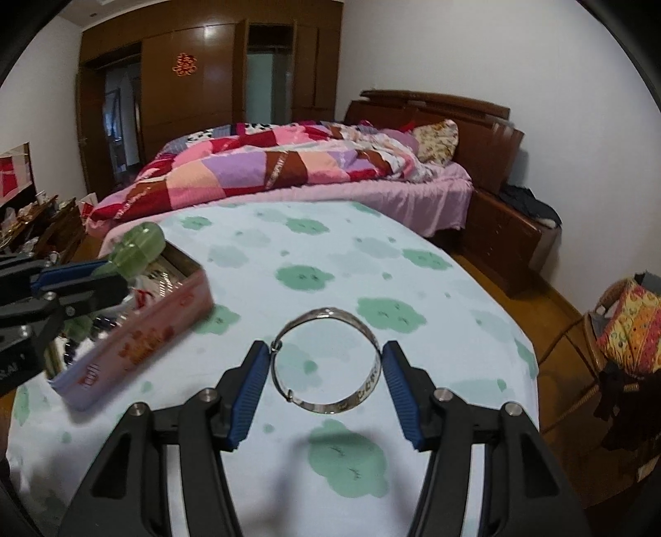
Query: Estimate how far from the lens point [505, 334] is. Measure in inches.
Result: 9 in
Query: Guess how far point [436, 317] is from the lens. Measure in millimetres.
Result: 242 mm
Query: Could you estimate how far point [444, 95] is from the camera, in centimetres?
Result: 139 cm
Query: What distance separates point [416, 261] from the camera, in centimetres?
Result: 32 cm
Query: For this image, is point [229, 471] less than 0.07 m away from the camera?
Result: No
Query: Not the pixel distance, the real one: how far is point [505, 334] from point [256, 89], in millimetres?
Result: 4259 mm
